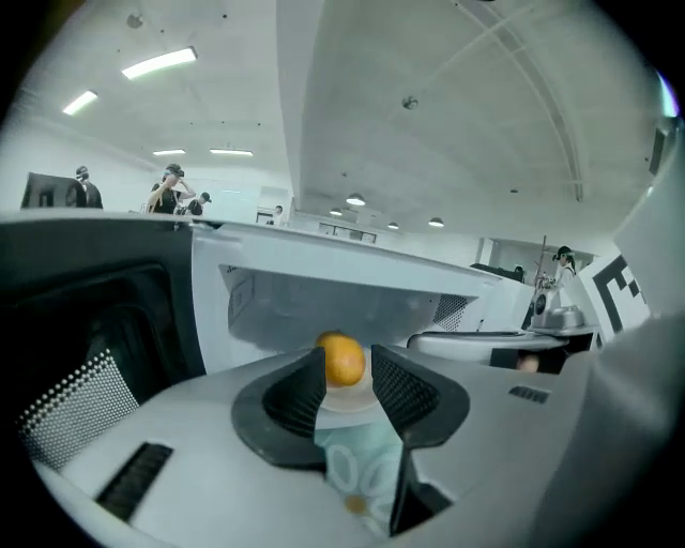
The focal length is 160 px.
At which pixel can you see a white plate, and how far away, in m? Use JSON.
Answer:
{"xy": [348, 401], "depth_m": 0.172}

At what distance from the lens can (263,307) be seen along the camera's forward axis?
1.013 feet

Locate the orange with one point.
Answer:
(344, 359)

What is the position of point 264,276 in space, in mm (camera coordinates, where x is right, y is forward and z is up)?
(-161, 303, -15)

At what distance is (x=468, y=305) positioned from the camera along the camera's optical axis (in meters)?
0.188

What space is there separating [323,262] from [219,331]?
0.338 ft

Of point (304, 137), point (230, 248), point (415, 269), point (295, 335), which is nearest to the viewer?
point (230, 248)

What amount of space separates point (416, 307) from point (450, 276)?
0.174 meters

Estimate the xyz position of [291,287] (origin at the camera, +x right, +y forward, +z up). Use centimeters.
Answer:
(-12.2, 35.4, -4.1)

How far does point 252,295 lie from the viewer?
0.888 feet

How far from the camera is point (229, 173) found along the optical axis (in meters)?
3.442

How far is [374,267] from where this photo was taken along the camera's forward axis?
0.376 feet

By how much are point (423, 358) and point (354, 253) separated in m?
0.079

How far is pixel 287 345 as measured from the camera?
0.877ft

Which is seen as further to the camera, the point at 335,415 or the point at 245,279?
the point at 245,279

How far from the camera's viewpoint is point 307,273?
0.107 metres

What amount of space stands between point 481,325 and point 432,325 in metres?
0.079

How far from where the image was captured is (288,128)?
1.431 metres

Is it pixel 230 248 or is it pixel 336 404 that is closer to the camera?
pixel 230 248
